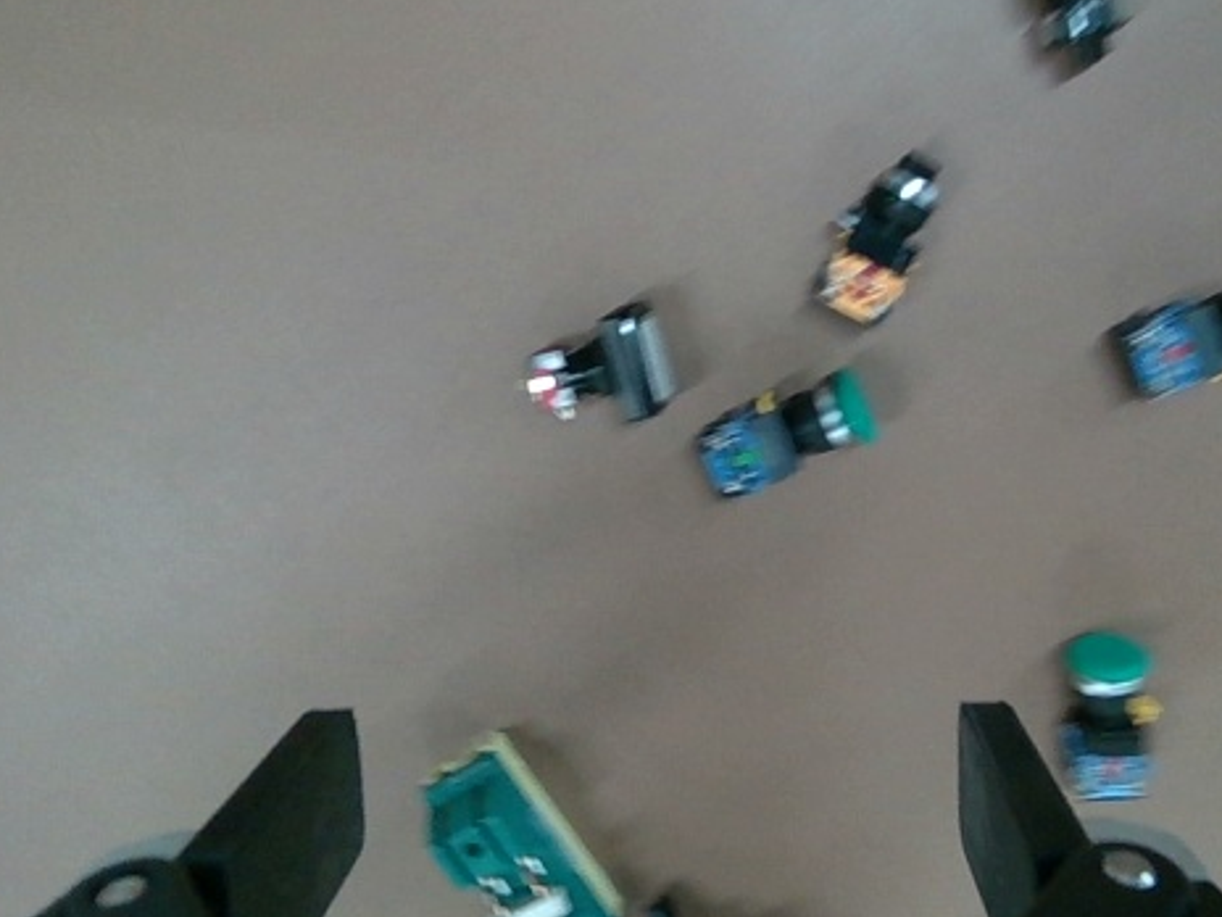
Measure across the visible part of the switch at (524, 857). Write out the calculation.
True size ≈ 5.6 cm
Endpoints: (477, 892), (570, 824)
Size in pixels = √((570 - 477)² + (892 - 824)²) = 115 px
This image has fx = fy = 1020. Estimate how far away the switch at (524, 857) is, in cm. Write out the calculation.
Depth = focal length · true size / size in pixels = 1020 · 5.6 / 115 = 49.7 cm
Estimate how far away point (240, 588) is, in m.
0.519
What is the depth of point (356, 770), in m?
0.149
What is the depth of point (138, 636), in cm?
52.6
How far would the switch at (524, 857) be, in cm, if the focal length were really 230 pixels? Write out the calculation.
Depth = focal length · true size / size in pixels = 230 · 5.6 / 115 = 11.2 cm
